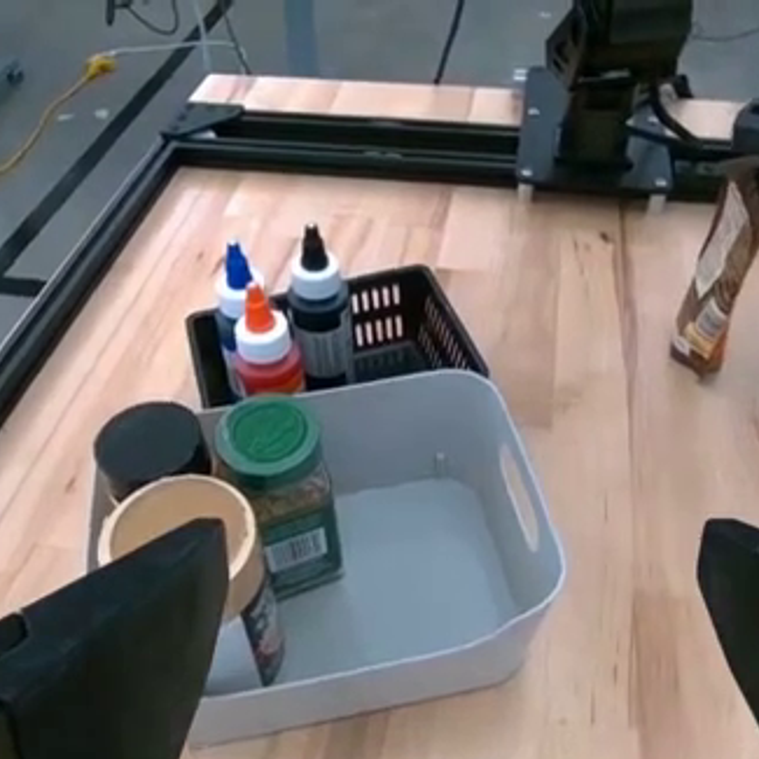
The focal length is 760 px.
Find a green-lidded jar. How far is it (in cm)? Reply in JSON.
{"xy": [272, 465], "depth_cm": 30.8}
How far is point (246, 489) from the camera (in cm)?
31.5
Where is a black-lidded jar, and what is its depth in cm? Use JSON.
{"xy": [148, 444], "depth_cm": 30.6}
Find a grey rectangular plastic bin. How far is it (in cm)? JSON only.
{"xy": [407, 634], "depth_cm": 37.2}
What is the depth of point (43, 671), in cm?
6.4
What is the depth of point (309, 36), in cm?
234.0
